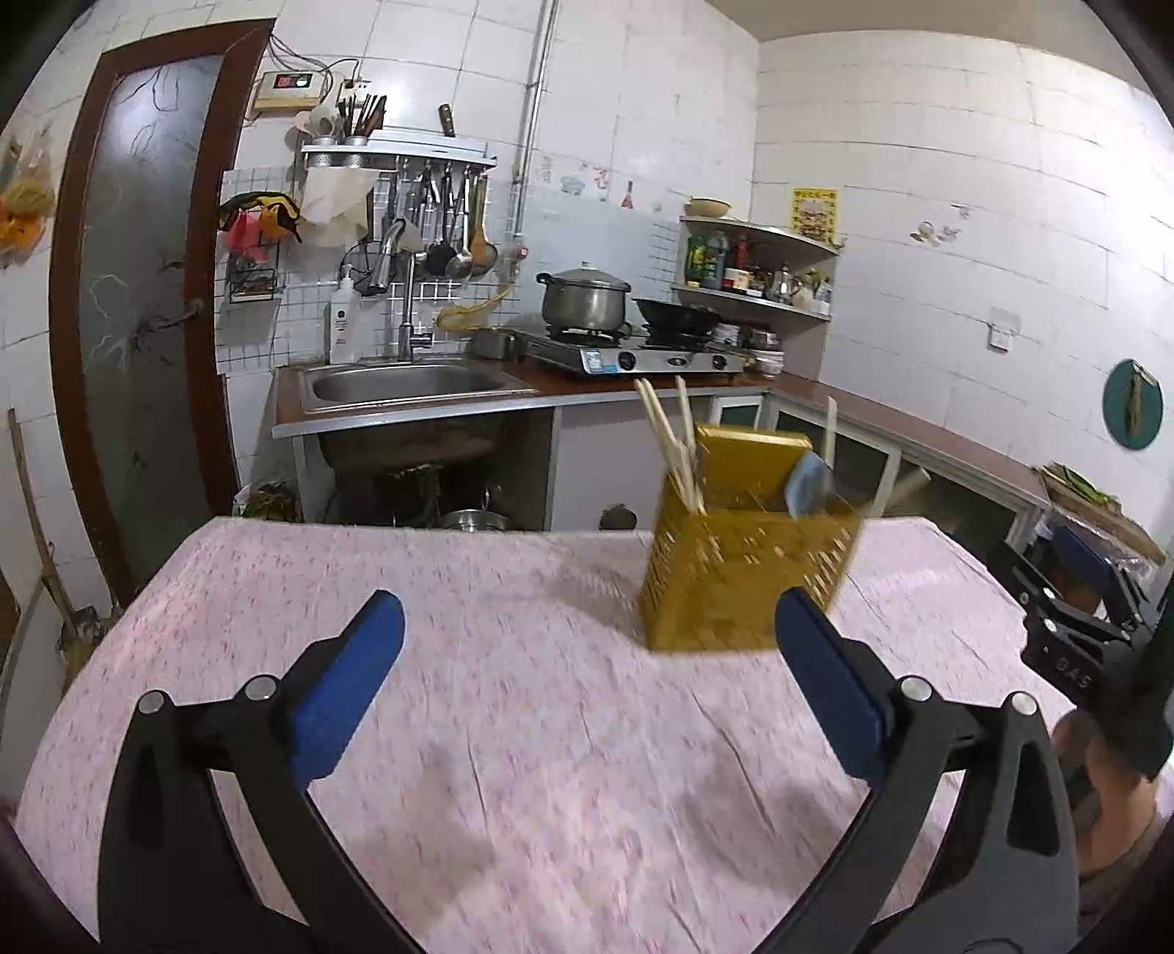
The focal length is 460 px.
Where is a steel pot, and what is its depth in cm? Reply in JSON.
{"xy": [588, 299], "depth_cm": 121.0}
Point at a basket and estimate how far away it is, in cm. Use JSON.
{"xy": [719, 568], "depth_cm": 30.9}
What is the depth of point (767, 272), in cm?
183.0
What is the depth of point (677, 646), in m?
0.336
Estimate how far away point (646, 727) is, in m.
0.266
